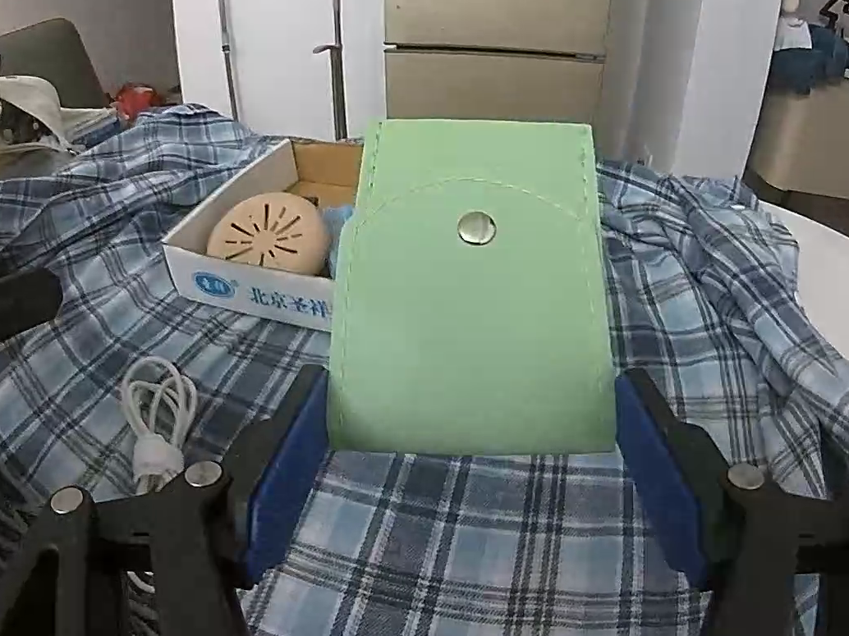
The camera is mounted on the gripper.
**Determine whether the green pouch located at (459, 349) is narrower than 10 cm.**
yes

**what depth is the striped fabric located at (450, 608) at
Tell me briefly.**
Roughly 15.1 cm.

